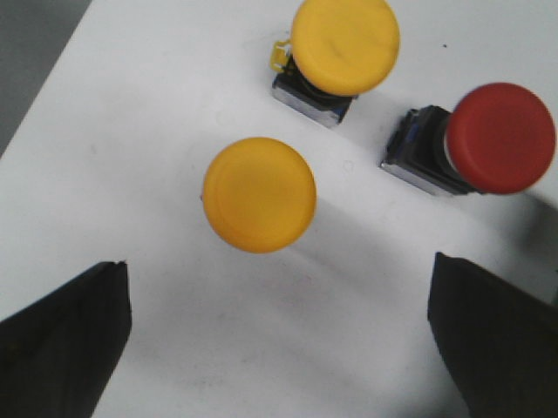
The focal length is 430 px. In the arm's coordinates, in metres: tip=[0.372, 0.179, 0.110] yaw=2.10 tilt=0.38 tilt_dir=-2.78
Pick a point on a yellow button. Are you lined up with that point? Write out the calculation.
Yellow button: pixel (258, 185)
Spot straight below the gripper: (260, 258)
Error right in the picture: about -0.005 m
Error up in the picture: about 0.034 m
Picture right, in the arm's axes = (cos(yaw), sin(yaw)) = (cos(2.10), sin(2.10)) = (-0.505, 0.863)
Picture up, in the arm's axes = (-sin(yaw), cos(yaw)) = (-0.863, -0.505)
Move = error right * picture right + error up * picture up = -0.005 * (-0.505, 0.863) + 0.034 * (-0.863, -0.505) = (-0.027, -0.021) m
Target = tip + move = (0.372, 0.179) + (-0.027, -0.021) = (0.345, 0.158) m
Length of the move = sqrt((-0.027)^2 + (-0.021)^2) = 0.034 m
Lined up (within 0.02 m)? 0.034 >= 0.02, so no
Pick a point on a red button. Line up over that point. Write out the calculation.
Red button: pixel (500, 134)
Spot straight below the gripper: (260, 258)
Error right in the picture: about 0.078 m
Error up in the picture: about 0.055 m
Picture right, in the arm's axes = (cos(yaw), sin(yaw)) = (cos(2.10), sin(2.10)) = (-0.505, 0.863)
Picture up, in the arm's axes = (-sin(yaw), cos(yaw)) = (-0.863, -0.505)
Move = error right * picture right + error up * picture up = 0.078 * (-0.505, 0.863) + 0.055 * (-0.863, -0.505) = (-0.087, 0.040) m
Target = tip + move = (0.372, 0.179) + (-0.087, 0.040) = (0.285, 0.219) m
Length of the move = sqrt((-0.087)^2 + 0.040^2) = 0.096 m
Lined up before the move (within 0.02 m)? 0.096 >= 0.02, so no
